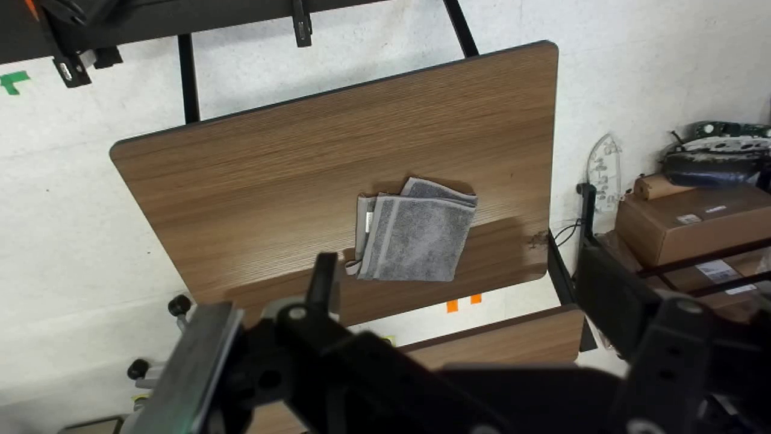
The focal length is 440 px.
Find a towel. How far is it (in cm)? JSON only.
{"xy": [421, 239], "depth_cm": 75.8}
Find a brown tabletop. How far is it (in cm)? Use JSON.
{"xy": [271, 175], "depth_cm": 65.3}
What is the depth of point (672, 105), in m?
1.440
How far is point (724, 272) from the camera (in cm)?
146.3
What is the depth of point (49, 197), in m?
1.321
